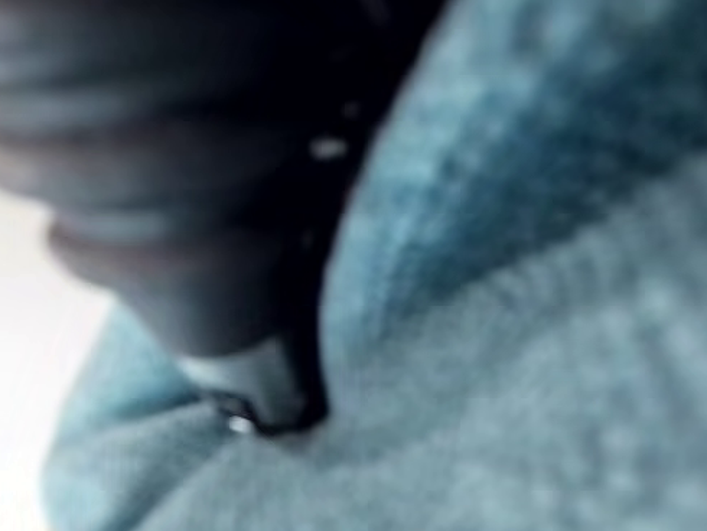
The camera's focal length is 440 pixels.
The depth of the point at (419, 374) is 66 millimeters.
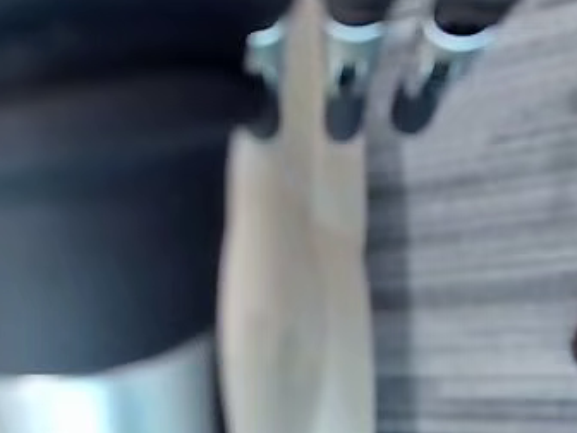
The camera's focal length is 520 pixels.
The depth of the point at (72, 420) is 62 millimeters.
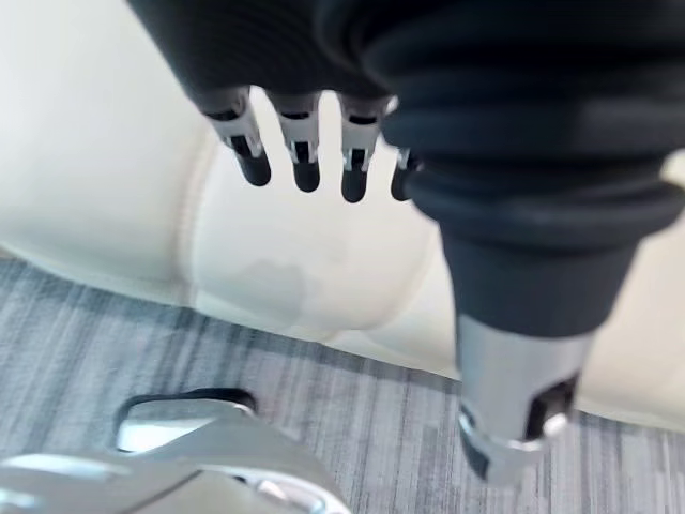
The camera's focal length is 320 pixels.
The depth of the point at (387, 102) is 86 millimeters.
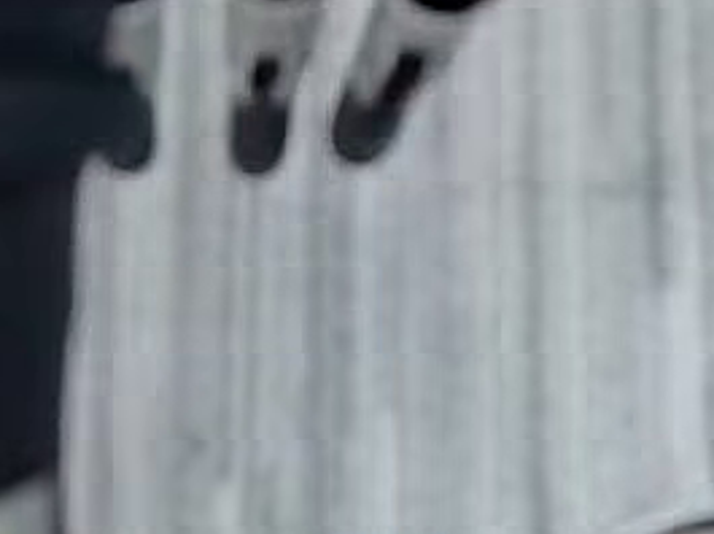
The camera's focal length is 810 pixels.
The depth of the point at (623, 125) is 604 millimeters.
